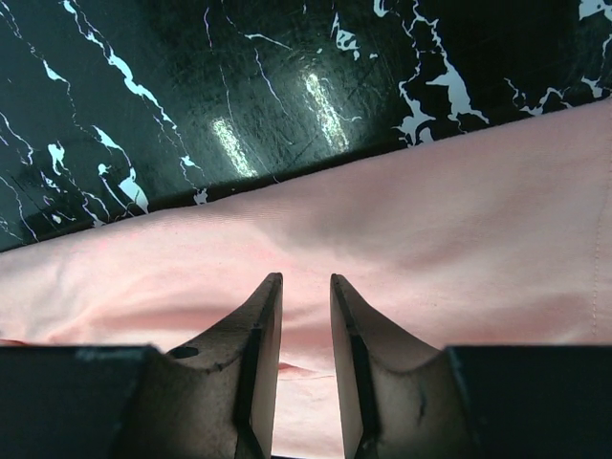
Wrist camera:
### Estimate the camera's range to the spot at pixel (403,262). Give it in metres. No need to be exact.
0.15 metres.

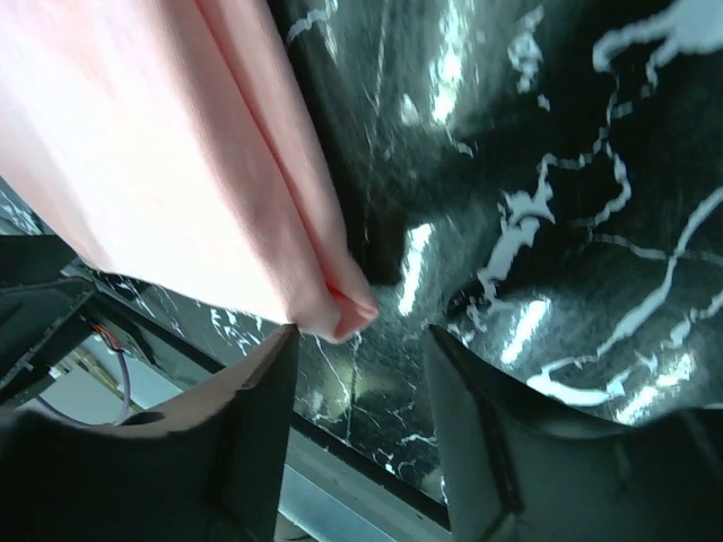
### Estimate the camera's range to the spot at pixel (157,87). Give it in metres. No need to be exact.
0.11 metres.

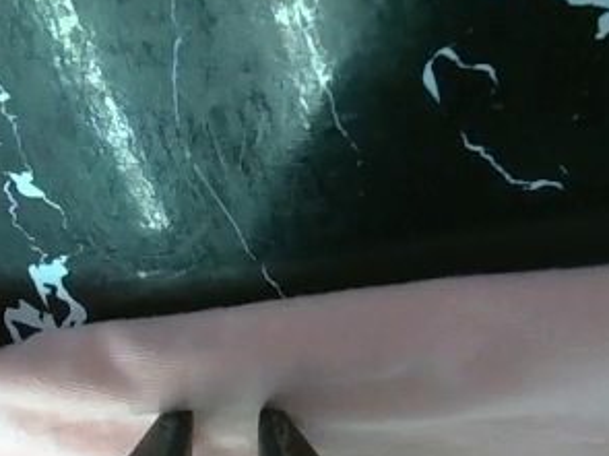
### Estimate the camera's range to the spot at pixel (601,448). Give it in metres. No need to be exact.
0.12 metres.

